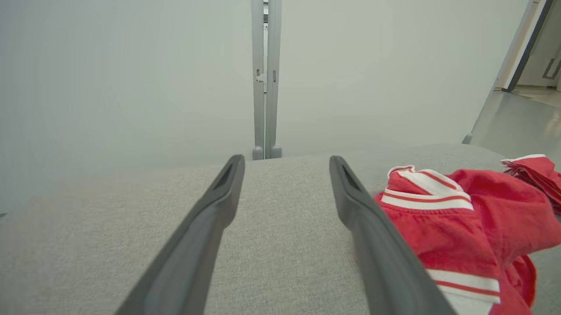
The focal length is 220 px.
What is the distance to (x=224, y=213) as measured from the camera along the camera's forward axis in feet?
0.26

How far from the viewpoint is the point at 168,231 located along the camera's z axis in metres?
0.28

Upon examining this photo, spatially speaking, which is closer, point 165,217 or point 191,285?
point 191,285

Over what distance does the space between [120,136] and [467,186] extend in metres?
0.80

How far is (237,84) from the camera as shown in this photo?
0.66m

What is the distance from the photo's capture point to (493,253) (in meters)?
0.16

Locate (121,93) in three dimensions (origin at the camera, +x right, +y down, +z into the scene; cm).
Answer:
(-44.5, -15.9, 59.0)

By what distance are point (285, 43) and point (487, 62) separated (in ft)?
2.77

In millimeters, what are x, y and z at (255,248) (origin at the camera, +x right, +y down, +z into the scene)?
(-30, 120, 260)

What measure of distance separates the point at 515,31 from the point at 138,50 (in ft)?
4.41

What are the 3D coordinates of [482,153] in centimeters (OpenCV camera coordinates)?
(52.4, 1.1, 53.8)

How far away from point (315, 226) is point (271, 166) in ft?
0.58

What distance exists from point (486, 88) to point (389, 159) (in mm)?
820

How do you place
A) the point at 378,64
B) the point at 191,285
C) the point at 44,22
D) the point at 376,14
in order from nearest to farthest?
the point at 191,285 → the point at 44,22 → the point at 376,14 → the point at 378,64

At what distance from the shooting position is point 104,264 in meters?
0.23

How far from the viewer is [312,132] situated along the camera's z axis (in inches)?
31.22

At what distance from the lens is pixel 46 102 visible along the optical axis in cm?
55.3

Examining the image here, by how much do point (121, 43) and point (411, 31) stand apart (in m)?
0.87

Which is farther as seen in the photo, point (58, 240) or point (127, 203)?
point (127, 203)

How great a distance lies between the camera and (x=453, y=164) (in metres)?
0.47

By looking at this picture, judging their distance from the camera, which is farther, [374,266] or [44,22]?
[44,22]

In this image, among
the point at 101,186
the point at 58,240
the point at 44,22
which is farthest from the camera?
the point at 44,22

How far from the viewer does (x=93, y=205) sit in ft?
1.05
